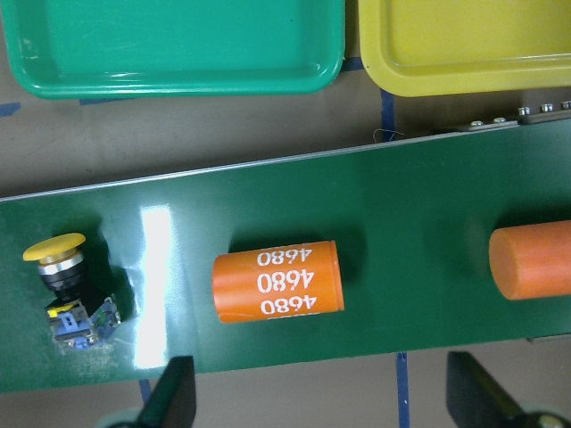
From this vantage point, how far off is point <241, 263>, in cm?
26.1 cm.
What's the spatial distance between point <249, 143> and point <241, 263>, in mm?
120 mm.
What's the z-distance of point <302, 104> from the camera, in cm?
33.3 cm.
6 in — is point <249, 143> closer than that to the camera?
Nope.
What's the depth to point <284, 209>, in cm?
28.2 cm.
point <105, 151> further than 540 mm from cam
Nope.
